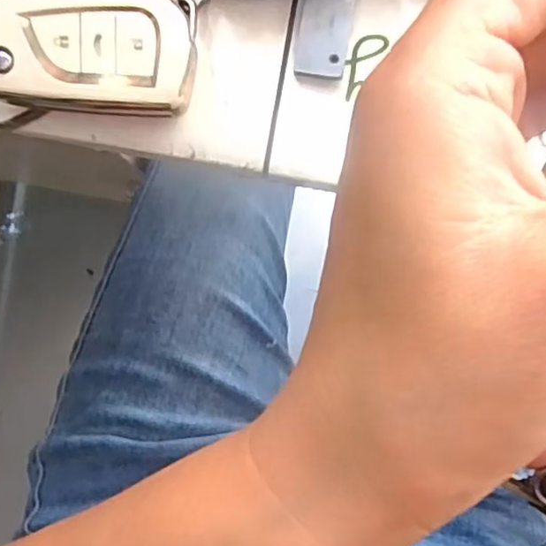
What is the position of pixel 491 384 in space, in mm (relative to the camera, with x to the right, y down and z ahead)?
(33, 17, 93)

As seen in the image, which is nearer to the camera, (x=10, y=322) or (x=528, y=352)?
(x=528, y=352)

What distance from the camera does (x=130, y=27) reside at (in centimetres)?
20.2

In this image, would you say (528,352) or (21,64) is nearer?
(528,352)

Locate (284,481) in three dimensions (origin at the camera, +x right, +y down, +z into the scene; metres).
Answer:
(0.002, 0.039, 0.116)

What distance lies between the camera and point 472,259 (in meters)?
0.093

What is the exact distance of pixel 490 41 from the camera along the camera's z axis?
0.097 meters

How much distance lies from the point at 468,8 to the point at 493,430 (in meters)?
0.066

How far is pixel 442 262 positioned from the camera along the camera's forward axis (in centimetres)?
9.5

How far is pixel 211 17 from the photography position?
22.6 cm

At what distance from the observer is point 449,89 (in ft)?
0.314

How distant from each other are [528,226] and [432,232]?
0.014 meters

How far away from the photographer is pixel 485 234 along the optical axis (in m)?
0.094

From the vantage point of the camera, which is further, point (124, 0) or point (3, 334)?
point (3, 334)

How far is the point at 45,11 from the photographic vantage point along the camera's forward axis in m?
0.200

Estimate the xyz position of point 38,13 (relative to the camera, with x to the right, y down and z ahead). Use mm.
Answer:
(-74, -82, 200)

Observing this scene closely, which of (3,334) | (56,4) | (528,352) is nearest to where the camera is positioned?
(528,352)

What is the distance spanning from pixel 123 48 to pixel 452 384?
0.159 m

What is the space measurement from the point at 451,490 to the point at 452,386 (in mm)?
19

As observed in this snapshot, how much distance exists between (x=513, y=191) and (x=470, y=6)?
0.030 meters

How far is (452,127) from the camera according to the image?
95mm

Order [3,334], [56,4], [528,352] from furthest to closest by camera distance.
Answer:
1. [3,334]
2. [56,4]
3. [528,352]
